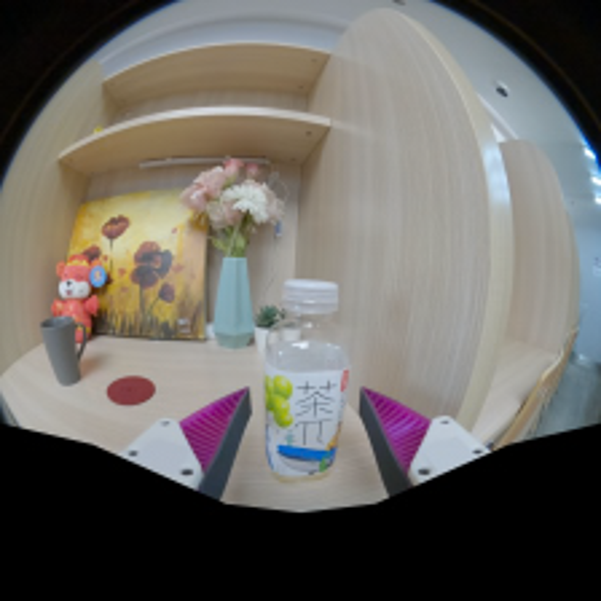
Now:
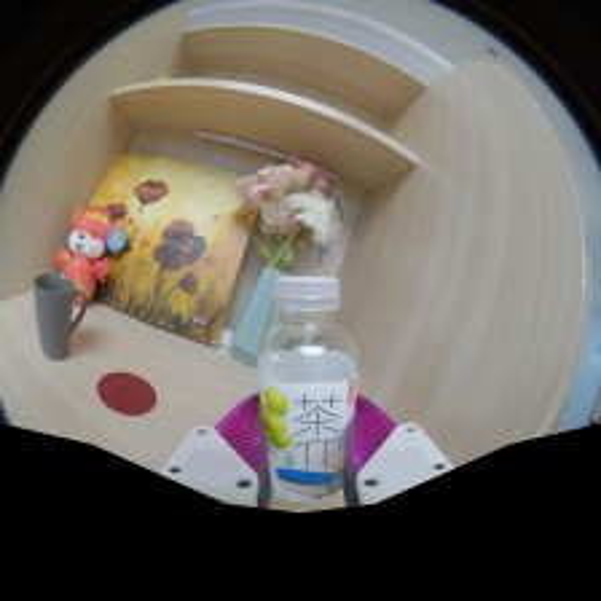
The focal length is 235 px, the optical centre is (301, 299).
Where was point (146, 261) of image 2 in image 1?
[127, 286]
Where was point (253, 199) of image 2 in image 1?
[198, 205]
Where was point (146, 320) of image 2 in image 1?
[140, 336]
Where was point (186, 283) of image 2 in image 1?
[164, 293]
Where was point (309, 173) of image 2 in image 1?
[237, 166]
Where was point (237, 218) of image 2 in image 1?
[192, 225]
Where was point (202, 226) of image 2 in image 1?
[165, 241]
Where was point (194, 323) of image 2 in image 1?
[180, 325]
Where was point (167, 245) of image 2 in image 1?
[141, 267]
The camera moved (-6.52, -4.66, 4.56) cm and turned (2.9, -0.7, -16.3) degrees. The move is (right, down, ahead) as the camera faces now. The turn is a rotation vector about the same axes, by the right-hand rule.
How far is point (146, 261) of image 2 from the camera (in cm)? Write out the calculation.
Match in image 1: (127, 286)
Lens distortion: too large to triangulate
Depth by eye ≈ 44.0 cm
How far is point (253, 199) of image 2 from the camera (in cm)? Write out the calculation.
Match in image 1: (198, 205)
Lens distortion: too large to triangulate
Depth by eye ≈ 42.3 cm
